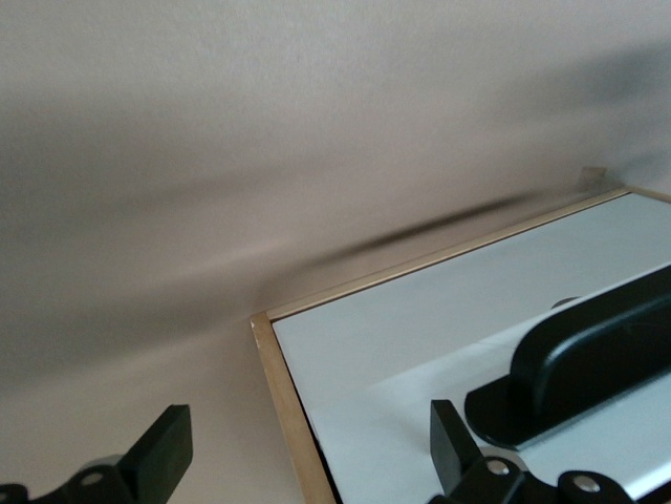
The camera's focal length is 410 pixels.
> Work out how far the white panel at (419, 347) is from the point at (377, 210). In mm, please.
101 mm
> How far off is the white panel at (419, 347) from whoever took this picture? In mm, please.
226 mm
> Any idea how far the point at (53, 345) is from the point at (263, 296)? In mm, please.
127 mm
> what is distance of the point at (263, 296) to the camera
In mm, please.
278 mm
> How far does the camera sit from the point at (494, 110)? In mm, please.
284 mm
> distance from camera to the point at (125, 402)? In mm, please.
272 mm
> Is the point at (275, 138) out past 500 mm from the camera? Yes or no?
no
